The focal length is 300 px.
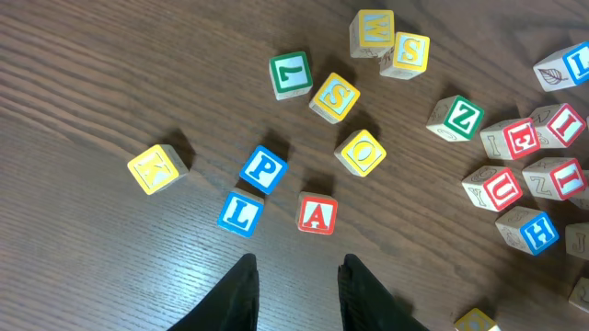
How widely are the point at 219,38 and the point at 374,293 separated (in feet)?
0.842

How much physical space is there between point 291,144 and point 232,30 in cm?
11.4

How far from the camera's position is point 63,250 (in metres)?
0.260

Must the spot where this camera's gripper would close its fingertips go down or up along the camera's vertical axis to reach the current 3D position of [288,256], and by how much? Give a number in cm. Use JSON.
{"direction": "down", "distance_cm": 5.1}

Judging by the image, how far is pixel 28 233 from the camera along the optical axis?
0.256m

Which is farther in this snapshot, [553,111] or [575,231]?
[575,231]

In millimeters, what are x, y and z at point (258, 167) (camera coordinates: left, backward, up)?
(31, -241, -2)

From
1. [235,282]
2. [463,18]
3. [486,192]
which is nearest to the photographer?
[235,282]

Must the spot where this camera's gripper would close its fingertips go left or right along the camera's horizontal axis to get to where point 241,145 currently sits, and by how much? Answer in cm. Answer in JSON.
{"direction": "left", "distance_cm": 4.9}

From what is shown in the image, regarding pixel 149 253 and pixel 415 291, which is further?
pixel 415 291

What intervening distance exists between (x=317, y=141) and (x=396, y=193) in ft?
0.299

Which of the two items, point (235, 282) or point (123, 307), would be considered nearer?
point (235, 282)

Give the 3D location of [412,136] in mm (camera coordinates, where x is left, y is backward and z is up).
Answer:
(-110, -284, 28)

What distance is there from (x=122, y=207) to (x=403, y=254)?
26.3cm

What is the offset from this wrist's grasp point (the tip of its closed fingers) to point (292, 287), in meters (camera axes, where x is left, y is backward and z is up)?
(0.003, -0.185, -0.080)

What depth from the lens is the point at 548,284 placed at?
0.305 metres

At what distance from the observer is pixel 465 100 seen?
256 mm

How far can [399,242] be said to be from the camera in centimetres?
28.7

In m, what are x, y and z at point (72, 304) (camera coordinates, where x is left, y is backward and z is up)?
(0.199, -0.263, -0.124)

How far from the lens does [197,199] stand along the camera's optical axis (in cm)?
26.8

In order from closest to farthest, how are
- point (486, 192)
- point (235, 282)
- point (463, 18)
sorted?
point (235, 282) < point (486, 192) < point (463, 18)

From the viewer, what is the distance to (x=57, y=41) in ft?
0.824

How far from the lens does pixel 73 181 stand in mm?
257

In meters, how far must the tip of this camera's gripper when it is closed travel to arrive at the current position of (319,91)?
0.177

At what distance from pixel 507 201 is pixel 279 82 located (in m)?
0.226

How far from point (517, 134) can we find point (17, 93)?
43.2cm

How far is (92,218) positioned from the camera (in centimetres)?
26.0
